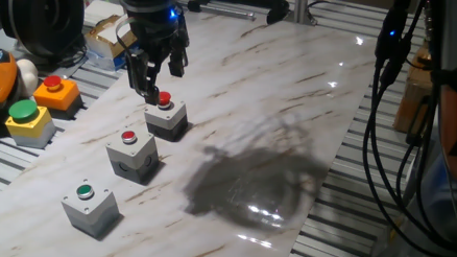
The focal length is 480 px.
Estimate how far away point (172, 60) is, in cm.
85.4
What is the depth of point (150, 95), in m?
0.801
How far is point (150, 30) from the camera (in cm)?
72.6
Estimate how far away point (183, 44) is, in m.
0.842
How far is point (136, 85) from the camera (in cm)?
77.1
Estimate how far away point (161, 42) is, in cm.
77.2
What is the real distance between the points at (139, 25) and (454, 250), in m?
0.560
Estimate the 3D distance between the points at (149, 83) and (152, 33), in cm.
8.2
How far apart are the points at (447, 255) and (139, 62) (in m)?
0.532
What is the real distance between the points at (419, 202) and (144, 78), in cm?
45.7
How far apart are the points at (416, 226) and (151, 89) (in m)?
0.465
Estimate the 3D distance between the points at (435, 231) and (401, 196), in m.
0.086
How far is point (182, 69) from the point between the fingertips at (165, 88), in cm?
4.7
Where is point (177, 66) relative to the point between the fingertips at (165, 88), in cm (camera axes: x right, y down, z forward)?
2.1, -4.1, 0.9
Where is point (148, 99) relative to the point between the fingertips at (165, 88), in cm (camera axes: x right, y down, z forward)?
-2.2, 2.8, -4.3
